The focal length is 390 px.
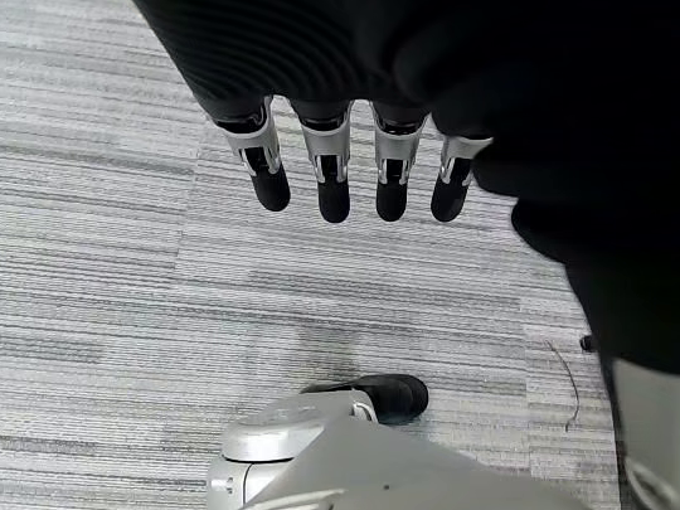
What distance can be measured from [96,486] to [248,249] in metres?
0.37

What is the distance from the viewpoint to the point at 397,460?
17.3 centimetres

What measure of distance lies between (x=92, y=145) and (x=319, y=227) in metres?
0.36

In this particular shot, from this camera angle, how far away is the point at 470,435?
53.6 cm

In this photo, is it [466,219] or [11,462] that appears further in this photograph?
[466,219]

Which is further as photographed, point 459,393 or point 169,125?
point 169,125

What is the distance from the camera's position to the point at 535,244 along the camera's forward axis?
79mm

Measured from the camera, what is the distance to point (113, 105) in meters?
0.66

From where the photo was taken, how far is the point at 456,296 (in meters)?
0.61

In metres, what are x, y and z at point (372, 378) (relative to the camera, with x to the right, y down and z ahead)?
(0.045, 0.174, 0.540)

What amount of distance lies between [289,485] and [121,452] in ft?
1.51

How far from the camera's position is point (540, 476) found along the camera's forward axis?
1.720 feet

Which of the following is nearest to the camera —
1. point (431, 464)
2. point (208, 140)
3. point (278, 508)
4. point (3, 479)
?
point (278, 508)

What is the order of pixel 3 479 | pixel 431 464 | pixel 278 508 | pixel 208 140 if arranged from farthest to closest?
pixel 208 140
pixel 3 479
pixel 431 464
pixel 278 508

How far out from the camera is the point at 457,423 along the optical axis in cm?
54.0

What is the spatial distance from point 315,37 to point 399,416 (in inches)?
20.45

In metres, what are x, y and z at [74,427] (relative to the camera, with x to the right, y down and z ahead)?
(-0.344, 0.225, 0.511)

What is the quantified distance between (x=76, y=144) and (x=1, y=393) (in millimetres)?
369

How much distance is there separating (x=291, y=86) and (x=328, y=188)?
98mm

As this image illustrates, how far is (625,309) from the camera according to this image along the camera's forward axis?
6.7 cm

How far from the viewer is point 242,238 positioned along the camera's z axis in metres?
0.61

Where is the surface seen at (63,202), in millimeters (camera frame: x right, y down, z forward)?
(-402, -75, 606)

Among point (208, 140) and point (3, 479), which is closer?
point (3, 479)
